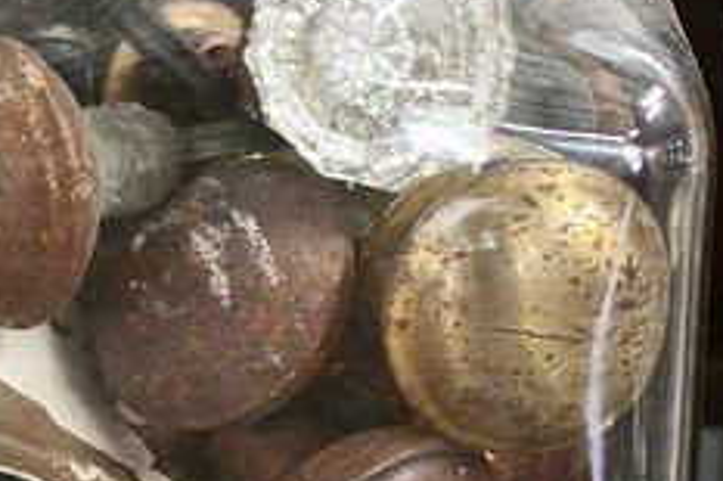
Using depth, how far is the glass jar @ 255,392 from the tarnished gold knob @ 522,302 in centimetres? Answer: ~5.2 centimetres
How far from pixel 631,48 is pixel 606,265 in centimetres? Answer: ~5.1 centimetres
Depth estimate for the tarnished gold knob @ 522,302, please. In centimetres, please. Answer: ~71.0 centimetres
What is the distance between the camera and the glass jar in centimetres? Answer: ~71.2 centimetres
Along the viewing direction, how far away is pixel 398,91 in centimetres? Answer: ~71.8 centimetres
